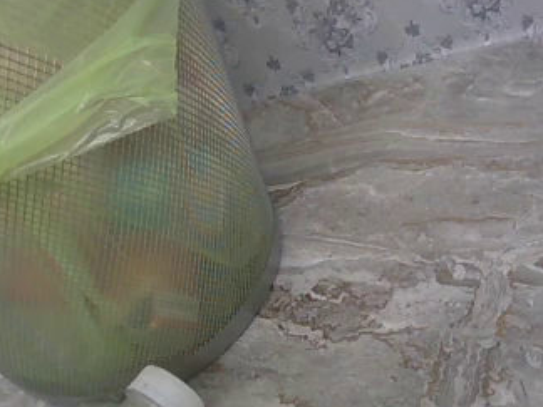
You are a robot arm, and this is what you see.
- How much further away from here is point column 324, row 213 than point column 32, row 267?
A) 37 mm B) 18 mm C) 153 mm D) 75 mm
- C
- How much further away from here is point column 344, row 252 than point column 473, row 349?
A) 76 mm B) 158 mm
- A
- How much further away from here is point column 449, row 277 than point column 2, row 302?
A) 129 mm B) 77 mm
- B
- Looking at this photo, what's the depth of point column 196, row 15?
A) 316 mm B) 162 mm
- A
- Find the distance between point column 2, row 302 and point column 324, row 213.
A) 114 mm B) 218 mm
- B
